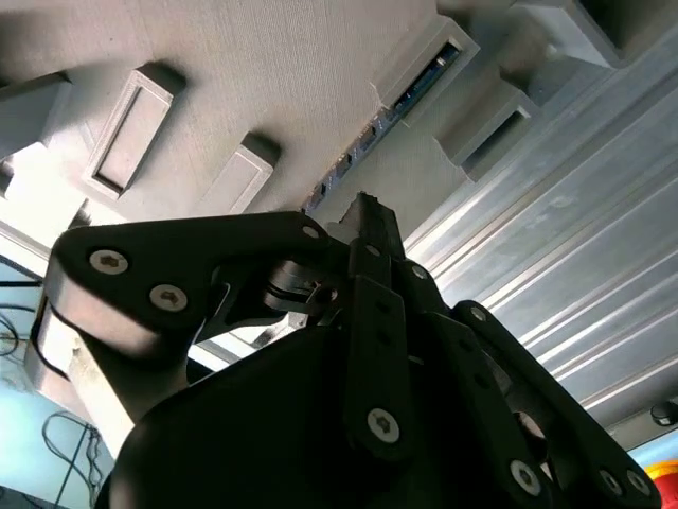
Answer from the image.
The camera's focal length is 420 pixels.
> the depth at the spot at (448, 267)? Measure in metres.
It's roughly 0.223 m from the lens.
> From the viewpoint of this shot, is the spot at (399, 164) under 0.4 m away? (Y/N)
Y.
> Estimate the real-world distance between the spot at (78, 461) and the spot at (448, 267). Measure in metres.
Straight line: 1.827 m.
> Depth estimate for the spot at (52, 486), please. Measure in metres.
I'd estimate 1.629 m.
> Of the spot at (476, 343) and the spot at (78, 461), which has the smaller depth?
The spot at (476, 343), I think.
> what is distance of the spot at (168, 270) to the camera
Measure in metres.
Approximately 0.083 m.
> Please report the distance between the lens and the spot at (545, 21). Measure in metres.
Roughly 0.144 m.
